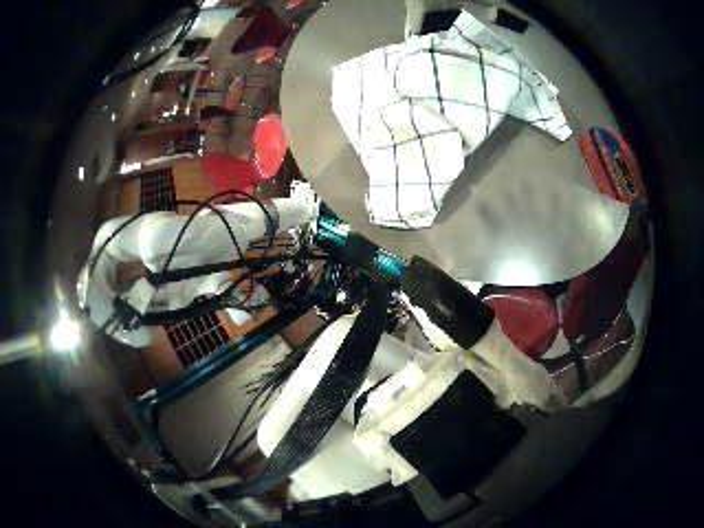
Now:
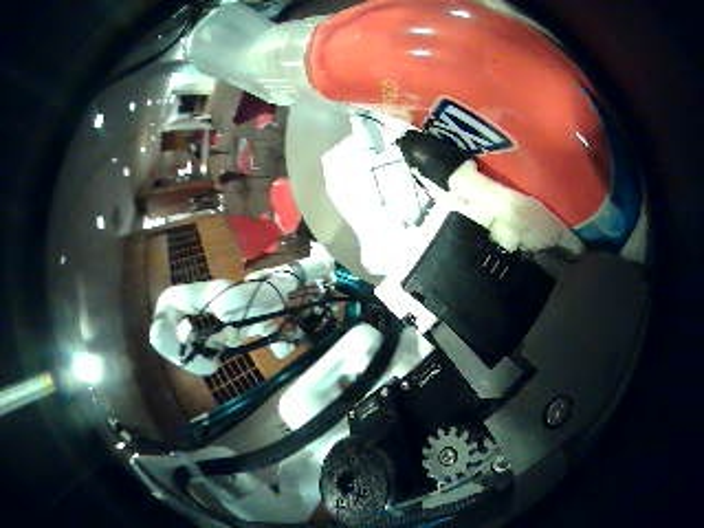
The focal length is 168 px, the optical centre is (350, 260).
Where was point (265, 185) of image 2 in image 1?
[250, 123]
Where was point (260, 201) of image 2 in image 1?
[242, 140]
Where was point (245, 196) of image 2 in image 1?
[227, 136]
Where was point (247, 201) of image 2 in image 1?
[228, 141]
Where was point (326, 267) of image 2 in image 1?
[308, 214]
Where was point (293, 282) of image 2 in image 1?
[261, 227]
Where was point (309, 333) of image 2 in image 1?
[274, 295]
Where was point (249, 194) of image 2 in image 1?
[232, 134]
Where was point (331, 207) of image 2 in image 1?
[329, 128]
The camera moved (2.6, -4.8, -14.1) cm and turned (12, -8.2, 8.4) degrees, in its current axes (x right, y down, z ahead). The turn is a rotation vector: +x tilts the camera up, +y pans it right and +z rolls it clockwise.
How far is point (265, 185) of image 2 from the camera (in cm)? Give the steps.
Match in image 1: (250, 123)
Lens distortion: too large to triangulate
Depth ≈ 209.6 cm
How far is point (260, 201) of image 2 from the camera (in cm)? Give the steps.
Match in image 1: (242, 140)
Lens distortion: too large to triangulate
Depth ≈ 227.1 cm
